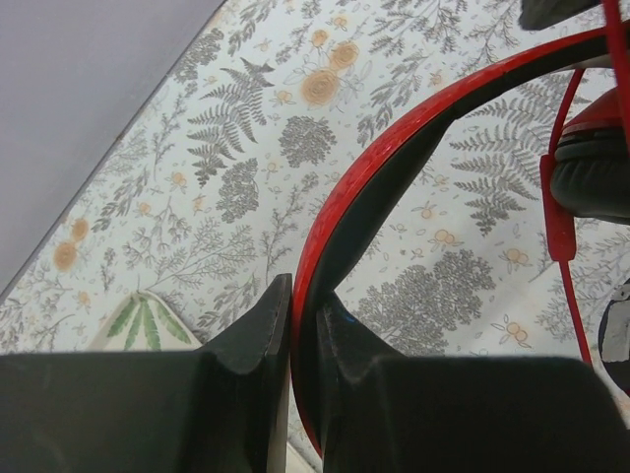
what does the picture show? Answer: it shows a black gripper holding red and black headphones above a surface with a botanical print.
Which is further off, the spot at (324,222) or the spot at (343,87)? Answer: the spot at (343,87)
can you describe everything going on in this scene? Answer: a black gripper is holding a pair of red and black headphones by the curved band, with an ear cushion and a red cable visible on the right. below is a pale surface covered in a print of ferns, leaves and small flowers. part of something cream with a green leaf design shows at the lower left, and a plain grey area fills the top left corner.
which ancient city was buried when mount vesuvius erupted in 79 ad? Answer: pompeii was buried by that eruption, along with nearby towns like herculaneum.
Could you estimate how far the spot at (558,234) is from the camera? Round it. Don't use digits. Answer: six inches
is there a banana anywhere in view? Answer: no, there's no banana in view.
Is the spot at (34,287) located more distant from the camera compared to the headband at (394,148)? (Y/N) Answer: Y
